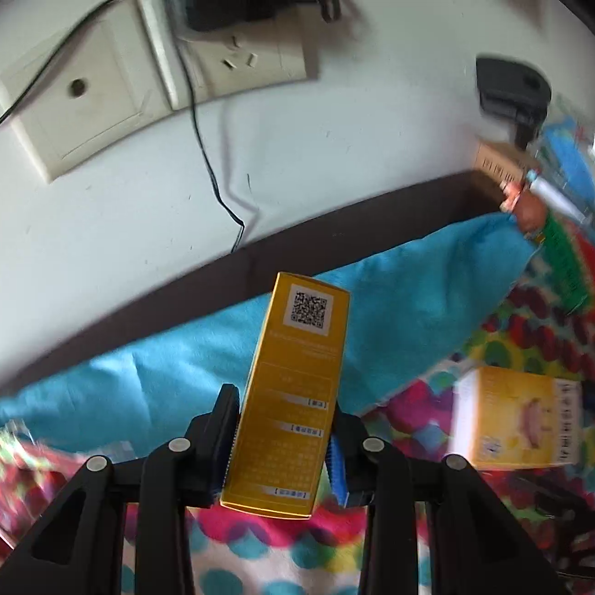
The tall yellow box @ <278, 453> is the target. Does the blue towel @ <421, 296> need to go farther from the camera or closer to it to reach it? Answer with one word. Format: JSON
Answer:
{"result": "closer"}
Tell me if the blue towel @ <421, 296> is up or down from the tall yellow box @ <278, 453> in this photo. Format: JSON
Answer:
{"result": "up"}
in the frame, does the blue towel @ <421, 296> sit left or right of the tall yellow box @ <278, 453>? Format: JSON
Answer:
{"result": "right"}
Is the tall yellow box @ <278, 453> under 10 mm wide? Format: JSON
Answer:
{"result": false}
